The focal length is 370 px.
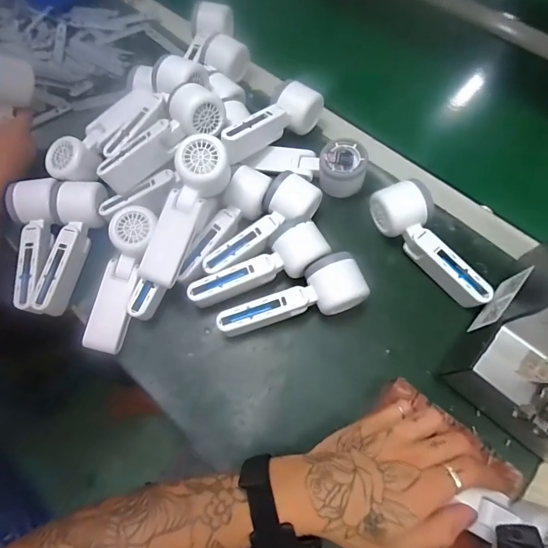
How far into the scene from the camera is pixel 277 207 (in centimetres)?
44.6

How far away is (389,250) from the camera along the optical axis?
18.70 inches

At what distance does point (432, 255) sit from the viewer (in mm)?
426

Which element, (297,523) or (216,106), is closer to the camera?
(297,523)

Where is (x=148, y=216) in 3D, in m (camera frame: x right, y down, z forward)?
(-0.145, -0.066, 0.416)

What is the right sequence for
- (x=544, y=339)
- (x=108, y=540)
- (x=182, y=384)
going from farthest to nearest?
1. (x=182, y=384)
2. (x=544, y=339)
3. (x=108, y=540)

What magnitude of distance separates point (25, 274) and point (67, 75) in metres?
0.321

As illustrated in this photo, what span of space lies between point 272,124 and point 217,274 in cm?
20.0

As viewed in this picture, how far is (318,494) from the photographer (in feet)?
1.010

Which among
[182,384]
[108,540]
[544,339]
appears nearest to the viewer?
[108,540]

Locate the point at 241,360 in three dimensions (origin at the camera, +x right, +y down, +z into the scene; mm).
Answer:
(-38, 97, 428)

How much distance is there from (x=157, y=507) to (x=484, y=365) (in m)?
0.309

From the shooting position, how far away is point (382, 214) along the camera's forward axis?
450mm

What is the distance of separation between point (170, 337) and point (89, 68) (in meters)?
0.425

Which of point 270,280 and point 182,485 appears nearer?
point 182,485

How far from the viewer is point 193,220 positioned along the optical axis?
15.56 inches

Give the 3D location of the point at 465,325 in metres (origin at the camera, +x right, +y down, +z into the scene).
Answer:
(0.211, 0.056, 0.434)

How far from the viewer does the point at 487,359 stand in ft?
1.159

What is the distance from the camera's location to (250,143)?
450mm

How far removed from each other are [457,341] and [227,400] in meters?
0.262

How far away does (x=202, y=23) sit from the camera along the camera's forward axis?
1.750 feet

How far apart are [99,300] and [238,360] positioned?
0.173 meters

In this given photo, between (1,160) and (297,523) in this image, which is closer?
(297,523)
